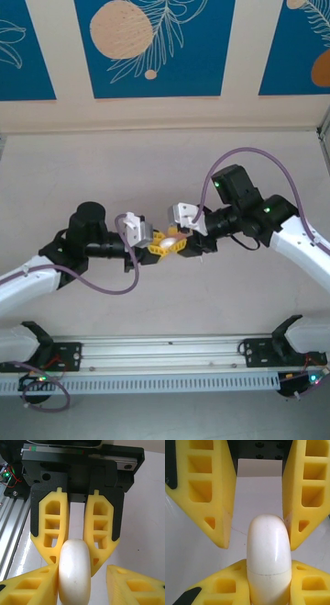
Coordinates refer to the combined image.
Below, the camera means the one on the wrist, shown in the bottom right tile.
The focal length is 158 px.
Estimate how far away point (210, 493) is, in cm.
8.1
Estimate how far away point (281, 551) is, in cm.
6.4
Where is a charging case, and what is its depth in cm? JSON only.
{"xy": [268, 559], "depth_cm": 6.2}
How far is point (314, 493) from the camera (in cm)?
8.0
